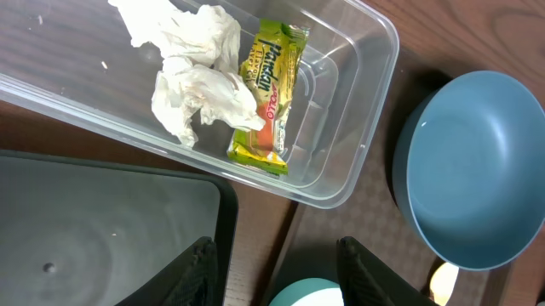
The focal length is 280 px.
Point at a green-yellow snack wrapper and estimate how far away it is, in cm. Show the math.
Position in the image: (269, 68)
Edge pixels: (256, 167), (279, 22)
Apparent size = sqrt((279 - 256)^2 + (167 - 22)^2) = 147 px
Actual size: about 11.7 cm
Depth = focal length * actual size / apparent size = 280 * 11.7 / 147 = 22.3 cm
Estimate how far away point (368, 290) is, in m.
0.067
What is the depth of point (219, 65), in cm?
21.8
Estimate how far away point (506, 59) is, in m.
0.350
